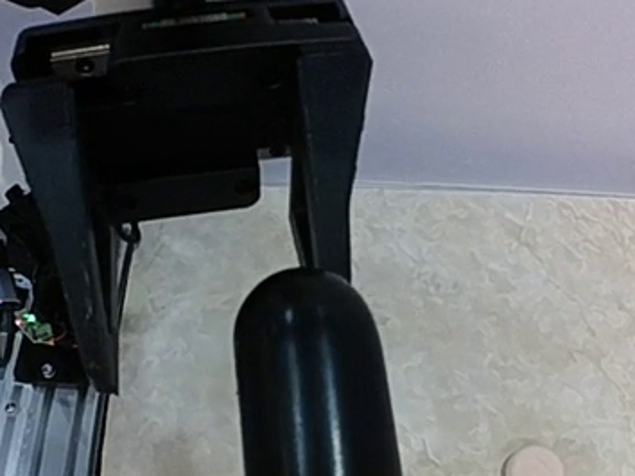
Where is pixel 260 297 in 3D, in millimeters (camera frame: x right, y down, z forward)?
(-9, 9, 97)

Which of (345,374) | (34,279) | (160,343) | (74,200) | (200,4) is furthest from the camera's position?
(160,343)

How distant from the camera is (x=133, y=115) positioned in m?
0.180

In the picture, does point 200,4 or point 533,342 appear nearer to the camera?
point 200,4

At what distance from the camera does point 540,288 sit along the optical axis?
599mm

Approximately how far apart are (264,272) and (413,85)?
10.16 inches

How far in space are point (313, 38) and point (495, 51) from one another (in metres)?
0.513

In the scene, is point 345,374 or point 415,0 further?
point 415,0

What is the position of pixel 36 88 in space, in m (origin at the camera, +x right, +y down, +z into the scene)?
(-0.075, -0.040, 0.148)

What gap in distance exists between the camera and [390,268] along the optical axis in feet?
1.978

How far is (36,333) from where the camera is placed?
466 mm

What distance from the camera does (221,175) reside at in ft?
0.651

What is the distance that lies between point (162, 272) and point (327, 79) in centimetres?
45.0

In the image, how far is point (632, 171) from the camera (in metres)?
0.752

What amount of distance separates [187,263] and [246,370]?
50.9cm

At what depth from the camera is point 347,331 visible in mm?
91

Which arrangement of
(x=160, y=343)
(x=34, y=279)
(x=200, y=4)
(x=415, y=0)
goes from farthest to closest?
(x=415, y=0) > (x=160, y=343) > (x=34, y=279) > (x=200, y=4)

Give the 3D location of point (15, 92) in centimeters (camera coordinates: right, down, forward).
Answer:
(-8.1, -3.9, 14.7)

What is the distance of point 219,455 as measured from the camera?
45.6 cm

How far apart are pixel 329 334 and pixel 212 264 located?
50.9cm

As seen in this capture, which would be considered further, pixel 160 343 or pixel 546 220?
pixel 546 220

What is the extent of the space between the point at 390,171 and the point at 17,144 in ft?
2.024

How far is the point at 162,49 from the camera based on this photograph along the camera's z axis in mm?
159
